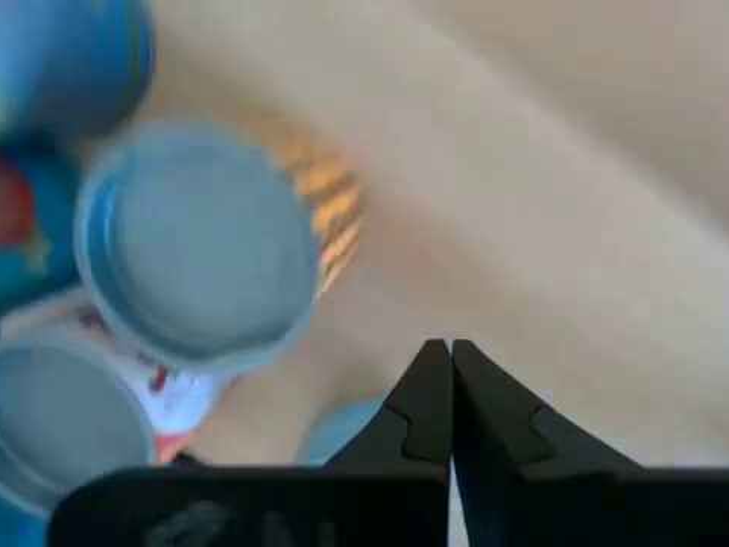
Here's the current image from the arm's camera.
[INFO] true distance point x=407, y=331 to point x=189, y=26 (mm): 130
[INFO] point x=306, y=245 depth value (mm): 123
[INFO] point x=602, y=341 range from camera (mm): 173
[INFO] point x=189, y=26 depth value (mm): 170
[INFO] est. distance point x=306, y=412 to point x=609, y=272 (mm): 131
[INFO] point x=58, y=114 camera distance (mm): 146
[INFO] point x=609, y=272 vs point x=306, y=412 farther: point x=306, y=412
